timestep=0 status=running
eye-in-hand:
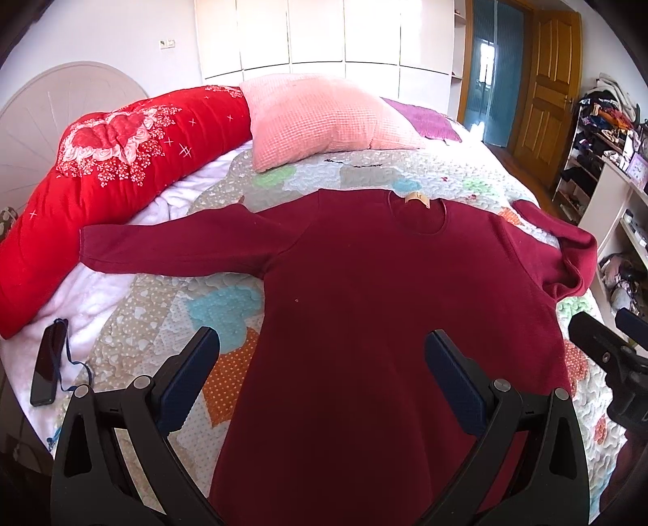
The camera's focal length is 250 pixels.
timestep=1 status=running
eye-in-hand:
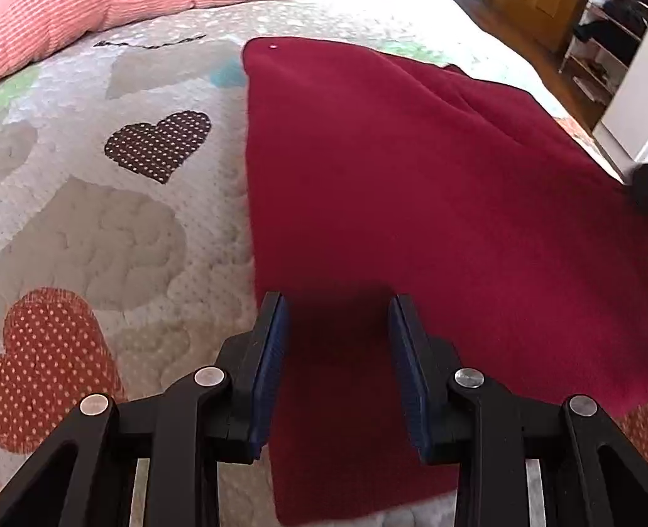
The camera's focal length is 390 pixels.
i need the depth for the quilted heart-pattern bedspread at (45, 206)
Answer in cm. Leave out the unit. 17.3
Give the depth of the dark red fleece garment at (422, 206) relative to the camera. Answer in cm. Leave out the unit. 15.4
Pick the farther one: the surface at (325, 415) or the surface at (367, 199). surface at (367, 199)
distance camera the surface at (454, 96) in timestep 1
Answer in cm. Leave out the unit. 19.5
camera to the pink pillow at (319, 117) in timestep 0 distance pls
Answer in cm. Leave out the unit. 44.6
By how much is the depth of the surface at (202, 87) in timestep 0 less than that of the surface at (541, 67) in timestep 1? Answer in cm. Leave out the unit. 111.7
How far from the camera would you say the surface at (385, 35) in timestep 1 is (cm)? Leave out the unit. 33.6
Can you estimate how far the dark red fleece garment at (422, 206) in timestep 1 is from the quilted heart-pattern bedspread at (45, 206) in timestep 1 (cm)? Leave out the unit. 19.6
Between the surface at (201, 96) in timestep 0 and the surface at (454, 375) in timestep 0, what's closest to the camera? surface at (454, 375) in timestep 0
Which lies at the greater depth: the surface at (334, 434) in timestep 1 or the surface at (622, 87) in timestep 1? surface at (622, 87) in timestep 1
